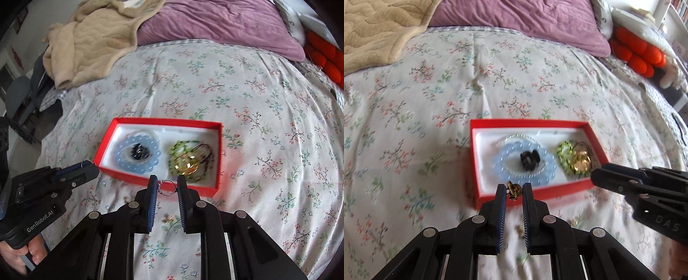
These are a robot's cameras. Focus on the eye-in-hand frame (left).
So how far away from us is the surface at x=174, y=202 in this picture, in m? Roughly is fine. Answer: Roughly 0.18 m.
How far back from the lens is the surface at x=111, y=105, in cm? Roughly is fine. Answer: I'd say 32 cm.
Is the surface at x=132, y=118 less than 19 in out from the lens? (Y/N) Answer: Y
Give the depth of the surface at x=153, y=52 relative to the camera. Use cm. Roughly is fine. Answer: Close to 36 cm.
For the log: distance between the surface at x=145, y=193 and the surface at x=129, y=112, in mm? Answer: Best guess: 238 mm.
